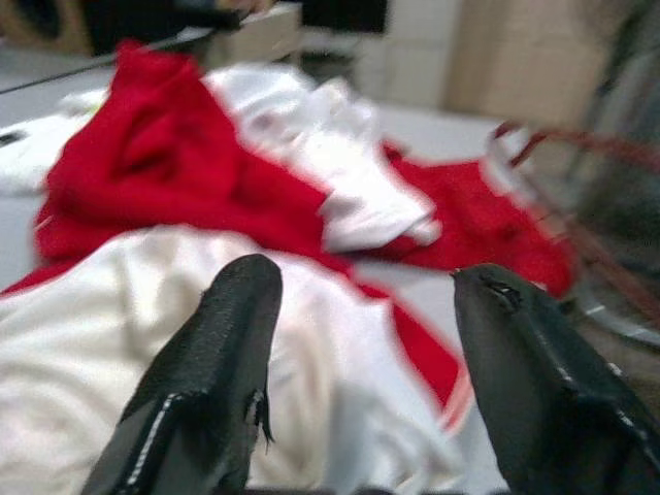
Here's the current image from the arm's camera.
Could you tell me how far apart the surface at <471, 378> and the surface at <37, 174> really are in m?
0.400
Find the distance between the surface at <397, 221> and the camera. (in m)
0.283
Give me the depth of the surface at <65, 407>. (in m)
0.160
